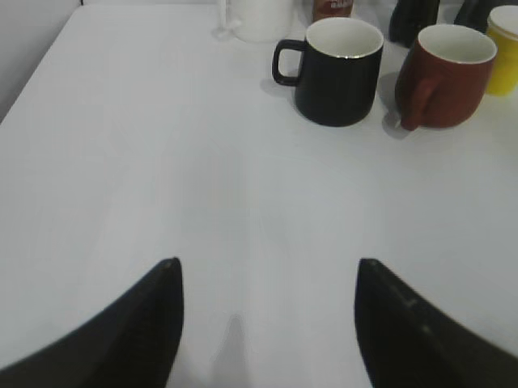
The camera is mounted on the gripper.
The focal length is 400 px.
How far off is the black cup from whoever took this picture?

roughly 40.0 cm

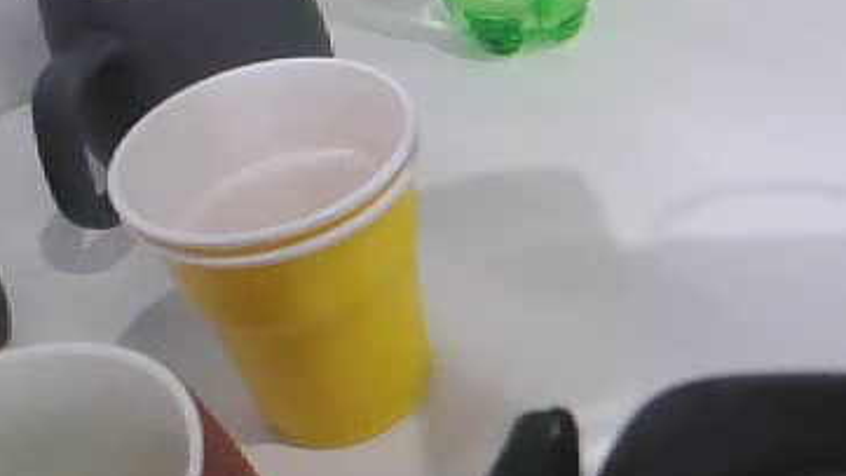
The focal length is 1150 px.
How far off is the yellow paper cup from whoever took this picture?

roughly 25.7 cm

